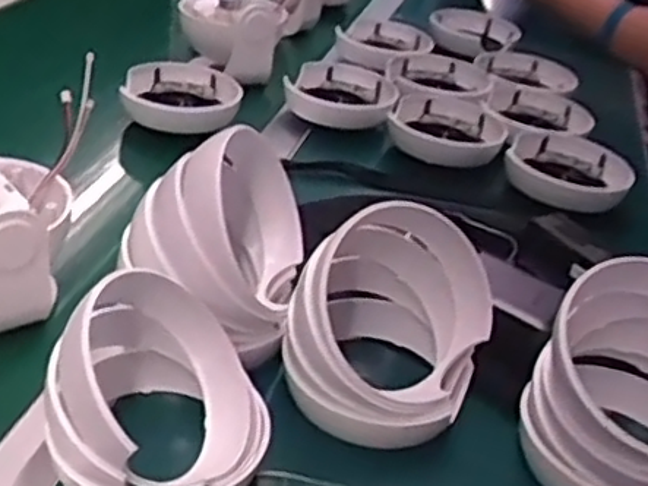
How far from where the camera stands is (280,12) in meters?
0.965

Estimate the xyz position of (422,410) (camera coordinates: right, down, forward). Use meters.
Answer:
(0.056, 0.096, 0.496)

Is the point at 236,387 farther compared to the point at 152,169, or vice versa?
the point at 152,169

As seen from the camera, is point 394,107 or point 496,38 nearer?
point 394,107

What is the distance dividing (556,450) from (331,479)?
0.128 meters

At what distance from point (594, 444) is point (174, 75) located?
0.581m

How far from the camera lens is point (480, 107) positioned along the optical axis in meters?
0.959

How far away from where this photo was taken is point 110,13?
143.4cm

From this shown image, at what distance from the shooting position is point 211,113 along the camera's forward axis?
0.819 m

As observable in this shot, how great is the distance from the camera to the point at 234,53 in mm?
951

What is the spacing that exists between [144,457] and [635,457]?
276mm

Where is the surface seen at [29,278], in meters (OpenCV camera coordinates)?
(-0.181, 0.022, 0.527)

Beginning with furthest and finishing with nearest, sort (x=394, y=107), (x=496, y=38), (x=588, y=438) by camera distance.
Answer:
(x=496, y=38) → (x=394, y=107) → (x=588, y=438)

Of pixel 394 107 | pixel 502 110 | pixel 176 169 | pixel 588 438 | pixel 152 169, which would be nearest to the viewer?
pixel 588 438

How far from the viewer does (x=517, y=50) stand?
1.175 meters

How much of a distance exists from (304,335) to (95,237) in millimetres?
225

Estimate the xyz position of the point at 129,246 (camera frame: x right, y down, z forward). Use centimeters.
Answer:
(-11.9, 0.2, 52.7)

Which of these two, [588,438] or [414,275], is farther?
[414,275]

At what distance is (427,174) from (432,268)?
288mm

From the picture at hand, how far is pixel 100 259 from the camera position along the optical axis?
0.653 m

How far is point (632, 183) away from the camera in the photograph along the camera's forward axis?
83.1 cm

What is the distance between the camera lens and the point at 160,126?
818mm

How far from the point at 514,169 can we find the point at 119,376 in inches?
17.96
